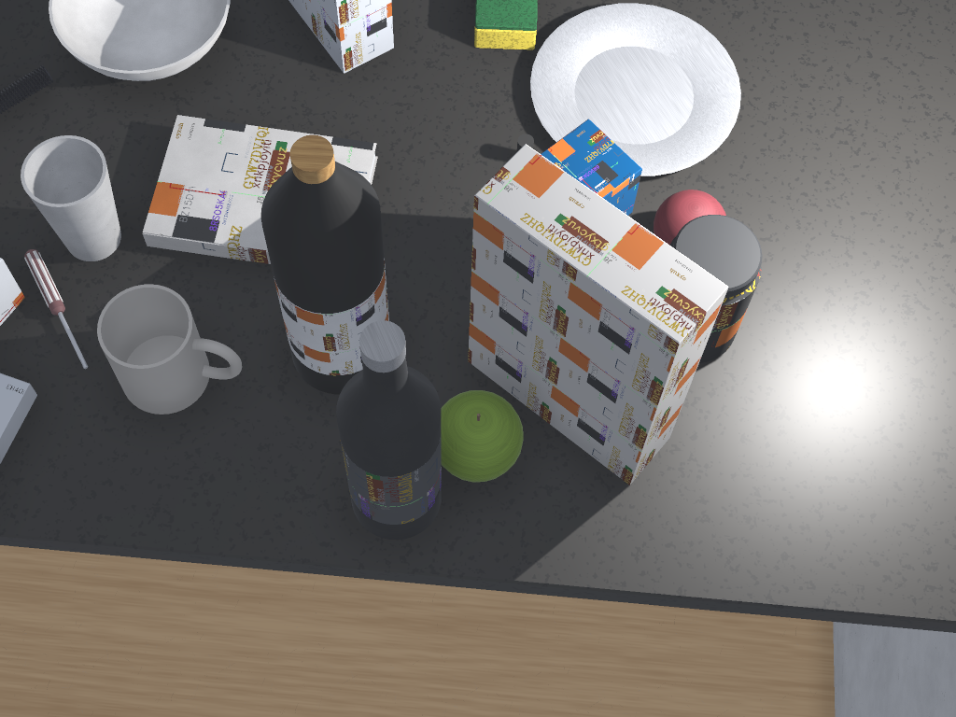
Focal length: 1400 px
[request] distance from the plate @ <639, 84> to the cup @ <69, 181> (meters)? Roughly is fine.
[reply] 0.5
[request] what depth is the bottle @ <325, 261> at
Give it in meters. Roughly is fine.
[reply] 1.0
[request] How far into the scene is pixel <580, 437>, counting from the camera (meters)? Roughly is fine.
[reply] 1.2
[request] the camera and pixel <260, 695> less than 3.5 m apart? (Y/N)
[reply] Y
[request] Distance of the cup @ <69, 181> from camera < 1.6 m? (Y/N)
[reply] Y
